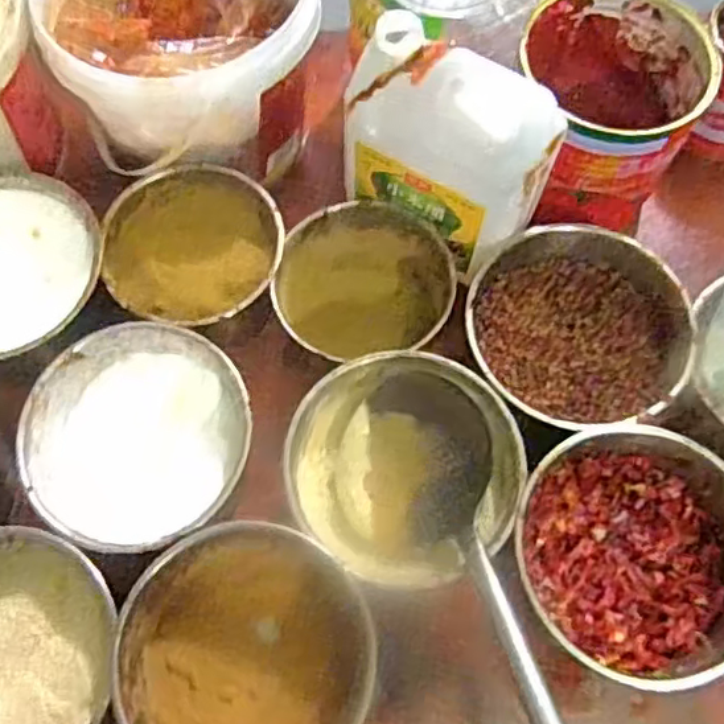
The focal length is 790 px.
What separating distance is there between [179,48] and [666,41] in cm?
42.1

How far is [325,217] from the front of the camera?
2.271 feet

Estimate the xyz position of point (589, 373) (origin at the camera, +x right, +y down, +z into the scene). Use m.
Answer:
(0.190, 0.009, 0.670)

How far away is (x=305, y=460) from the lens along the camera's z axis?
25.20 inches

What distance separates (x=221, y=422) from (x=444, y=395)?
18.0 centimetres

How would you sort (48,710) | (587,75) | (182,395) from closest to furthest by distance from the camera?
(48,710) → (182,395) → (587,75)

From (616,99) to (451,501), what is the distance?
418 millimetres

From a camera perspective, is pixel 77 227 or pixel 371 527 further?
pixel 77 227

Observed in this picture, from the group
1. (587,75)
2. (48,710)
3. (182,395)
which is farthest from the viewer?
(587,75)

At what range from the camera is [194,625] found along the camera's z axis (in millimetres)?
610

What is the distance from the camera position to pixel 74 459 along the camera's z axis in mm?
627

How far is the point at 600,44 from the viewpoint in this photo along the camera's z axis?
2.339 ft

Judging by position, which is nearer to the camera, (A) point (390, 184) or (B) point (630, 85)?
(A) point (390, 184)

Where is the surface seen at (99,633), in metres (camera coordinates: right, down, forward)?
(-0.190, 0.196, 0.569)

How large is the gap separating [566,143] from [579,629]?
378mm

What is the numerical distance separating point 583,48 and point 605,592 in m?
0.47

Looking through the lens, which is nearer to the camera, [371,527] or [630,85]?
[371,527]

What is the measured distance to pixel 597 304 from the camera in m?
0.69

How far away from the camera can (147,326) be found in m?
0.61

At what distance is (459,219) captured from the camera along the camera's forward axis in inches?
25.44

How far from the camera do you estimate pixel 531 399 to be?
0.66 m

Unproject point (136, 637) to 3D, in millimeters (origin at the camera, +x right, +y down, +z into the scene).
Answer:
(-159, 193, 554)

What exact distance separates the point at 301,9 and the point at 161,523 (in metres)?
0.41
